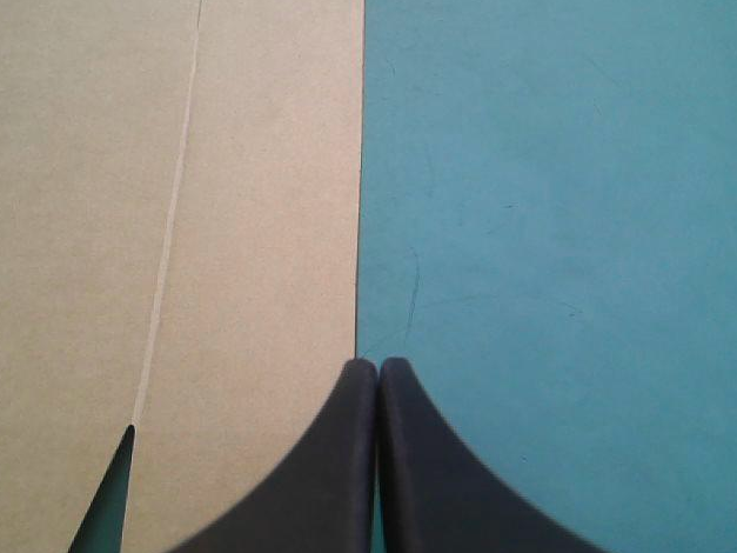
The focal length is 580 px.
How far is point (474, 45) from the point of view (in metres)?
0.340

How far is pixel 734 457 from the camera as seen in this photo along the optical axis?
0.268 m

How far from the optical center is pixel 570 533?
0.065m

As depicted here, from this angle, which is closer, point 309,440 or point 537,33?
point 309,440

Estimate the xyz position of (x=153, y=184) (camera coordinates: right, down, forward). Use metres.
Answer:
(-0.116, -0.050, 0.312)

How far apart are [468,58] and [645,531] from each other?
10.14 inches

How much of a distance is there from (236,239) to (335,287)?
5.8 cm

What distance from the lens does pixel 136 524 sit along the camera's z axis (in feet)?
0.848

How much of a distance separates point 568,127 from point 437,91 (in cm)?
7.6

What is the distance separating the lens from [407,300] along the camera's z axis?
291mm

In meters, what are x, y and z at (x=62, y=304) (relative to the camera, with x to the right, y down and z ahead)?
(-0.151, 0.013, 0.291)

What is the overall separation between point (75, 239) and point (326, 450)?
265mm

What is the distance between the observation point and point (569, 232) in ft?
0.991

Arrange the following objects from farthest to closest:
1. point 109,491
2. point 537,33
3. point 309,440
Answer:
1. point 537,33
2. point 109,491
3. point 309,440

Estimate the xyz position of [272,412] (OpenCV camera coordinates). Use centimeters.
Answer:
(-4.5, 6.3, 27.3)

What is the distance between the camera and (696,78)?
13.02 inches

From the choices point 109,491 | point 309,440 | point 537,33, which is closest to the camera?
point 309,440

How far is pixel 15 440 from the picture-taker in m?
0.271

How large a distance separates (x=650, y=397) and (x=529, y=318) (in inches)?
2.52

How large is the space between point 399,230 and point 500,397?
9.6 cm

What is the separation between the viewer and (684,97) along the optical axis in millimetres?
327

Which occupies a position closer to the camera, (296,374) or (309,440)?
(309,440)
